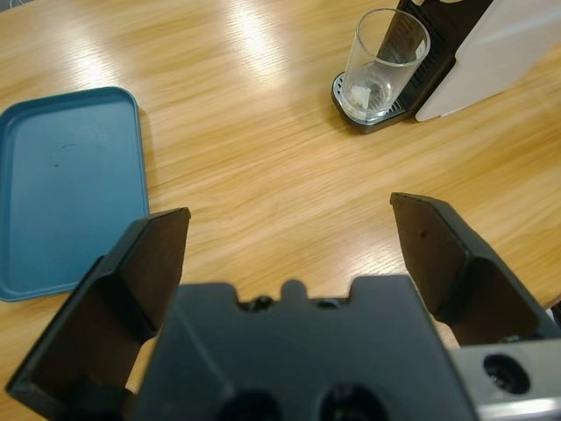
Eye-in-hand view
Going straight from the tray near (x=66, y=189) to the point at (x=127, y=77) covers 16.4 cm.
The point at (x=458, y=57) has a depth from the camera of 24.4 cm.
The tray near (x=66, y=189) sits 29.0 cm from the camera.
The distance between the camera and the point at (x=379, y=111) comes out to 30.8 cm.
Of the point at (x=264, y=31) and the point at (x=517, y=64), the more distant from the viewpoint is the point at (x=264, y=31).
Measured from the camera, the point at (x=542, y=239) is 32.0 cm away.
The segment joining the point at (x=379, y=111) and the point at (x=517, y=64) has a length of 17.9 cm.
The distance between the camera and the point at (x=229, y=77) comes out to 34.9 cm.
